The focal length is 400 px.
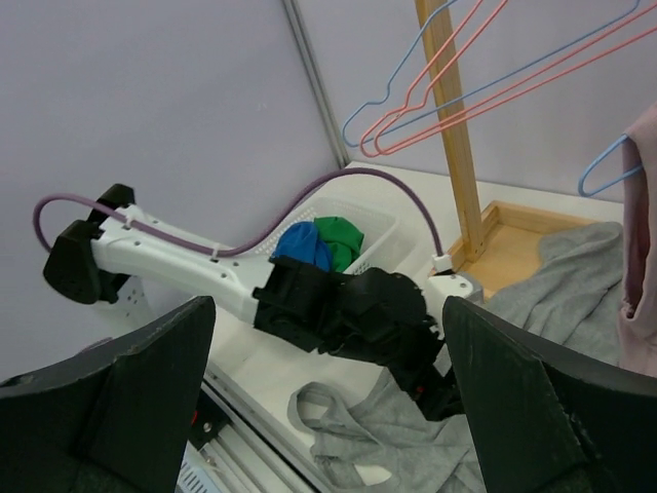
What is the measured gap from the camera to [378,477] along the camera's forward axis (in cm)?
54.2

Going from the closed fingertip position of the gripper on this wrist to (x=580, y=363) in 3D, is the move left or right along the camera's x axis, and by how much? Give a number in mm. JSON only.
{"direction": "right", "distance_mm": 54}

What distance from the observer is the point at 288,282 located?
401mm

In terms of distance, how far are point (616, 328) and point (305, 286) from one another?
444 mm

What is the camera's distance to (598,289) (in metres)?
0.613

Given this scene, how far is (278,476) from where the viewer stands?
0.586 metres

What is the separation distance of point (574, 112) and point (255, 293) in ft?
2.222

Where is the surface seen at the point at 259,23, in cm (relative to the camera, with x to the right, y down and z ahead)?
(-17.5, -54.2, 94.8)

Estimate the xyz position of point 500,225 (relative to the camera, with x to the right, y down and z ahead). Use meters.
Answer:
(0.342, -0.052, 0.817)

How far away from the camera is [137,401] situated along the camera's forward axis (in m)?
0.090

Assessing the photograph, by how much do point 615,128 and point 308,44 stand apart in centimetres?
72.9

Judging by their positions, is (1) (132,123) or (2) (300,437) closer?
(2) (300,437)

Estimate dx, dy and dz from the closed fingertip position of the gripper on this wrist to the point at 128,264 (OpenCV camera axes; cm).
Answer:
(-20.8, -0.5, 26.3)

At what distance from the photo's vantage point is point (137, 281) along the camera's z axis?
19.98 inches

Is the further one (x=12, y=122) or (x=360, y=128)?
(x=360, y=128)

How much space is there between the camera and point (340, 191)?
1131mm

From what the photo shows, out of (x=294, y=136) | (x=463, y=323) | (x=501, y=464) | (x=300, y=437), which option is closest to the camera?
(x=501, y=464)

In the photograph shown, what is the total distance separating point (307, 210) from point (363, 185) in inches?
9.77

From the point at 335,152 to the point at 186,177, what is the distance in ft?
1.578

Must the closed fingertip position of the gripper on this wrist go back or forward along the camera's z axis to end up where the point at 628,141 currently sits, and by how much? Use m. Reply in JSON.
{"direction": "forward", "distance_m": 0.177}

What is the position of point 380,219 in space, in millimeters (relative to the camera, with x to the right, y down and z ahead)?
(98, -65, 829)

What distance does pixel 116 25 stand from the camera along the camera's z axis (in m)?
0.750

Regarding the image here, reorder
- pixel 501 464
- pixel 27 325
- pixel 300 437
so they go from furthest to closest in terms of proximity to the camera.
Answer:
pixel 27 325 → pixel 300 437 → pixel 501 464

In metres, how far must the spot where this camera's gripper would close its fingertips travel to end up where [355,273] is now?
0.599

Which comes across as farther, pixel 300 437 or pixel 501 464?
pixel 300 437

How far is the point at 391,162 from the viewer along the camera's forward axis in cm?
113.9

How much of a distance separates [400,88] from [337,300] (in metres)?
0.703
